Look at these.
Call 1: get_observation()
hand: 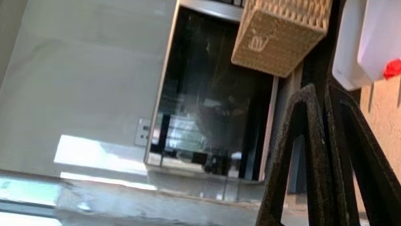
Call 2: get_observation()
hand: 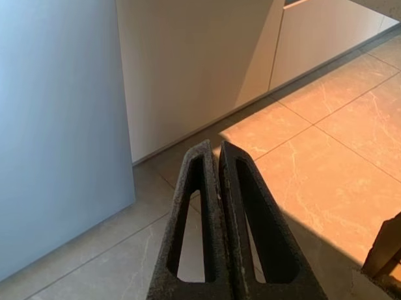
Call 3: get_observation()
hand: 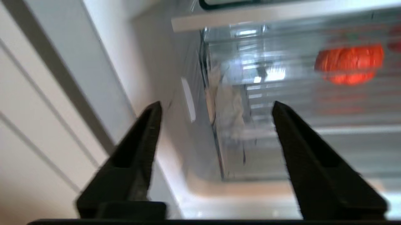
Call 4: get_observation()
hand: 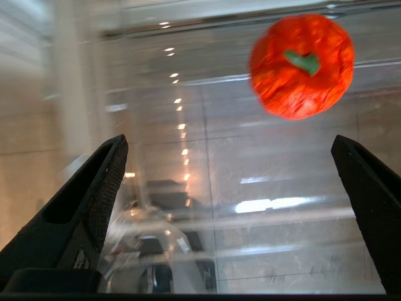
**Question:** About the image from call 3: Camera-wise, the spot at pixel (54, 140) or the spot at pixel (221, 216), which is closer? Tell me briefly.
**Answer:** That would be the spot at pixel (54, 140).

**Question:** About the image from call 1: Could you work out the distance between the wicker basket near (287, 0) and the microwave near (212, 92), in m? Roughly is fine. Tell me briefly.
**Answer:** 0.3 m

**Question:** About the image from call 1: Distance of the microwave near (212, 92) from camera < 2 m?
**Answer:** yes

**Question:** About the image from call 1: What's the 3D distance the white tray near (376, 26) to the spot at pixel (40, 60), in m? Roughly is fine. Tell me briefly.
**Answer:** Somewhere around 1.1 m.

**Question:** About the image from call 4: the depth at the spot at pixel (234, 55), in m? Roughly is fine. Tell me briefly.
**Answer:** Maybe 0.3 m.

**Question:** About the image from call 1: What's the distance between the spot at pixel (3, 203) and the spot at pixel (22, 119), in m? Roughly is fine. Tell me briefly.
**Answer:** About 1.2 m, straight-line.

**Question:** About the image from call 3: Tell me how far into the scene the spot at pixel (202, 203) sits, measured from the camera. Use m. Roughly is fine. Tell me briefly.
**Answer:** It's 0.2 m away.

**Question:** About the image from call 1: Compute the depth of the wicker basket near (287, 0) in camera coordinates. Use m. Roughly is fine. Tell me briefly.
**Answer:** Close to 0.7 m.

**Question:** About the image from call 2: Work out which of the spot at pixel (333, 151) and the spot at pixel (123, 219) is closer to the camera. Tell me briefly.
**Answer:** Going with the spot at pixel (123, 219).

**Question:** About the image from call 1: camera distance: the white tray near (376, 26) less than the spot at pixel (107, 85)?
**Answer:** yes

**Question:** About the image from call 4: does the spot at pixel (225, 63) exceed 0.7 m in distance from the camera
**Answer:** no

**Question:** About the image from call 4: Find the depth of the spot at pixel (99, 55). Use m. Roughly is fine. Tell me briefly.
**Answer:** Approximately 0.3 m.

